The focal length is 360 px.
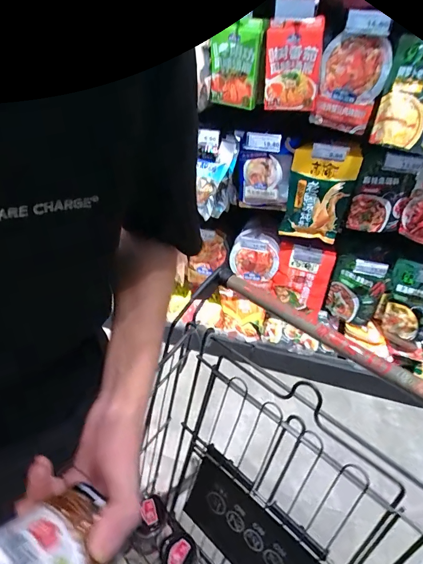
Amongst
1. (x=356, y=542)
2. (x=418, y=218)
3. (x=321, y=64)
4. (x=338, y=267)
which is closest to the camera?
(x=356, y=542)

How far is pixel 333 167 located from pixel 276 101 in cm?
24.3

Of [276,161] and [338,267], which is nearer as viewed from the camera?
[276,161]

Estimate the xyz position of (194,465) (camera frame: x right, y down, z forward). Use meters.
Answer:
(-0.030, 0.320, 0.620)

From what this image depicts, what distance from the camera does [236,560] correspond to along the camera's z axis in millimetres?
572

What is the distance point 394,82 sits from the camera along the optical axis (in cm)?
87.5

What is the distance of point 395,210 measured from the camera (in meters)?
1.130

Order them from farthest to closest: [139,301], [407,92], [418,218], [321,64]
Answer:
[418,218] > [321,64] > [407,92] > [139,301]

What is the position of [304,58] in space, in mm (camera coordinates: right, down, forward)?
(233, -561, 892)

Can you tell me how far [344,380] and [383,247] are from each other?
1.783ft

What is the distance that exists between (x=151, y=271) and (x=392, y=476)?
35.7cm

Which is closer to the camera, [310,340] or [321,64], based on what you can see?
[321,64]

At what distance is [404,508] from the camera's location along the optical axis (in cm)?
40.4

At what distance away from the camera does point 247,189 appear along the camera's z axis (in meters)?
1.196

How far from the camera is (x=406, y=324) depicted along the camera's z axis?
48.73 inches

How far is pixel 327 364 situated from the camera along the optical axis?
1363mm

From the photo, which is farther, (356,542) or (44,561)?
(356,542)

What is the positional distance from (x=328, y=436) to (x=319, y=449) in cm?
2.4

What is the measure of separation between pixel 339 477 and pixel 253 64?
947mm

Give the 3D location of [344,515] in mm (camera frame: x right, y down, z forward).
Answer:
(171, 299, 457)

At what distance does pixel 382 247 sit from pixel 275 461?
0.892m

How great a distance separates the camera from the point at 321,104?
98.5 cm

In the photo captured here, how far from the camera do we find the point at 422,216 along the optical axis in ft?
3.562
